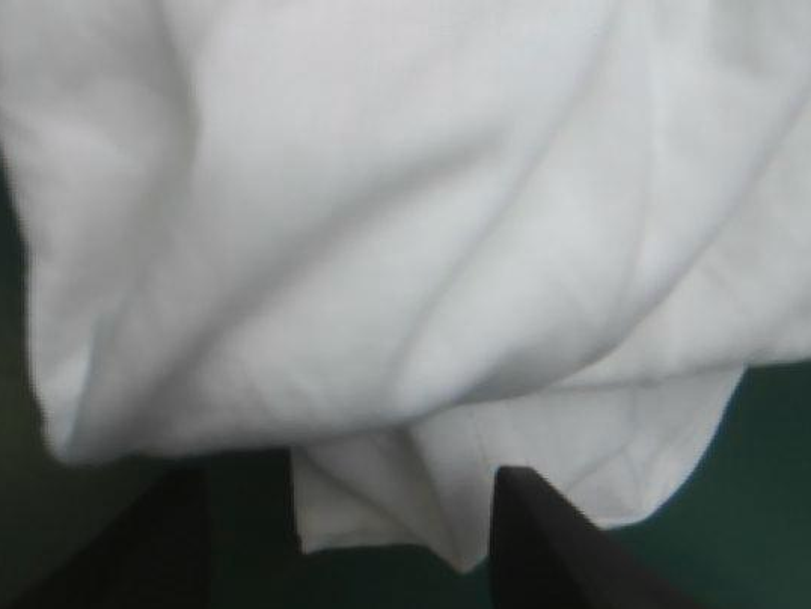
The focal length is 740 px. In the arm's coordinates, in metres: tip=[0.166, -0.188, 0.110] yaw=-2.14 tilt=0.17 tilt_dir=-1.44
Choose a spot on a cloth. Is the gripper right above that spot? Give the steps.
Cloth: pixel (374, 267)
Going straight down, the gripper lands at: (341, 460)
Offset right in the picture: about 0.001 m
Offset up in the picture: about 0.043 m
Picture right, in the arm's axes = (cos(yaw), sin(yaw)) = (cos(-2.14), sin(-2.14)) = (-0.539, -0.842)
Picture up, in the arm's axes = (-sin(yaw), cos(yaw)) = (0.842, -0.539)
Move = offset right * picture right + offset up * picture up = 0.001 * (-0.539, -0.842) + 0.043 * (0.842, -0.539) = (0.036, -0.024) m
New position = tip + move = (0.166, -0.188) + (0.036, -0.024) = (0.202, -0.212) m
Distance to move = sqrt(0.036^2 + (-0.024)^2) = 0.043 m
Lined up (within 0.02 m)? 0.043 >= 0.02, so no
